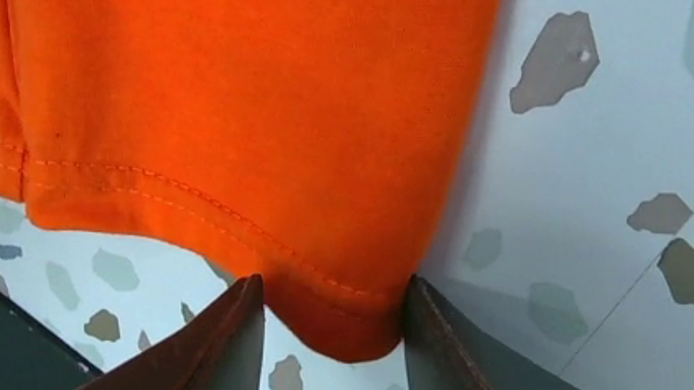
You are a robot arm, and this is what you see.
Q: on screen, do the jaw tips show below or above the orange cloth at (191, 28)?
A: below
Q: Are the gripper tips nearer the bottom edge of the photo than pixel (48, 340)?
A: no
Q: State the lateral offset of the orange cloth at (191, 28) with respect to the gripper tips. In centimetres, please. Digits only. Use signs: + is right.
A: -3.1
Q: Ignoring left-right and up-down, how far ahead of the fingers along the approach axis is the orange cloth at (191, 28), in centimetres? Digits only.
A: 4.2
